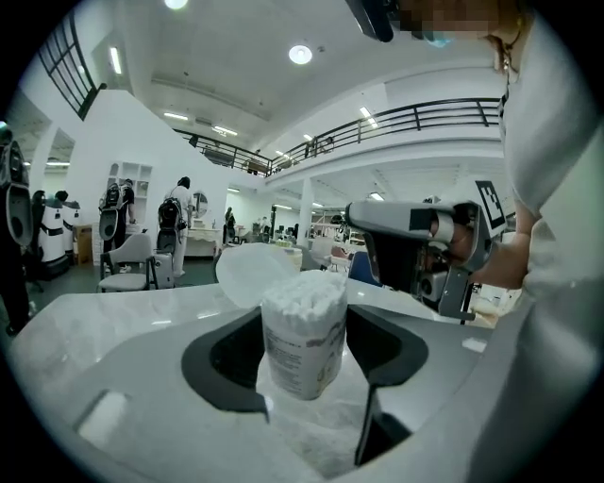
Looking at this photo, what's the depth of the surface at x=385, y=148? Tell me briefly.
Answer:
I'd estimate 2.24 meters.
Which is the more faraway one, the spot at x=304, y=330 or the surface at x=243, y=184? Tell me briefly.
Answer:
The surface at x=243, y=184 is farther.
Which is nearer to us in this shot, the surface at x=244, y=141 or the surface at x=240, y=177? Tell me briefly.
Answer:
The nearer one is the surface at x=240, y=177.
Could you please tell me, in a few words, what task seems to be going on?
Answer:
Gripping a packet of white items
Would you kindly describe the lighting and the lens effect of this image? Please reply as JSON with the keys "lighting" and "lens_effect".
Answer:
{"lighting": "bright indoor ceiling lights", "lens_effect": "fisheye distortion with dark corners"}
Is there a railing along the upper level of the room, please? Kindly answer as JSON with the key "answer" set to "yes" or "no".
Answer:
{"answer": "yes"}
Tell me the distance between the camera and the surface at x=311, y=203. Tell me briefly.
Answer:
I'd say 3.71 meters.
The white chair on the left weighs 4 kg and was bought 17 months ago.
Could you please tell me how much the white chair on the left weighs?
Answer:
4 kg
